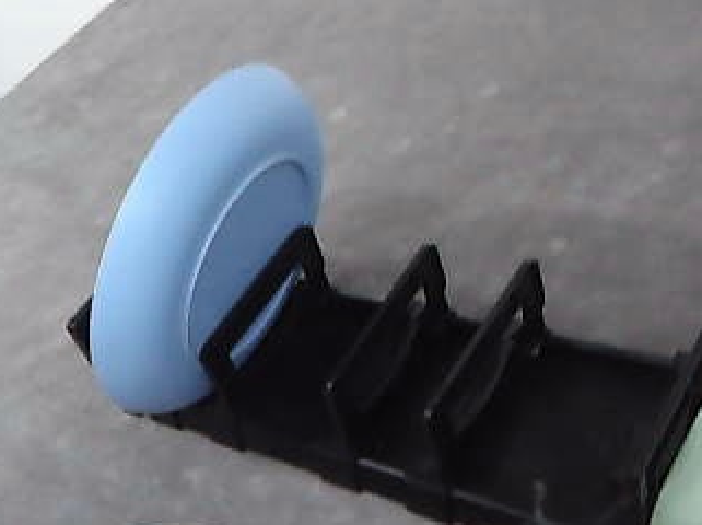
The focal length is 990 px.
Actual length of the blue plate at pixel (x=228, y=182), please.
a. 14 in
b. 7 in
Answer: b. 7 in
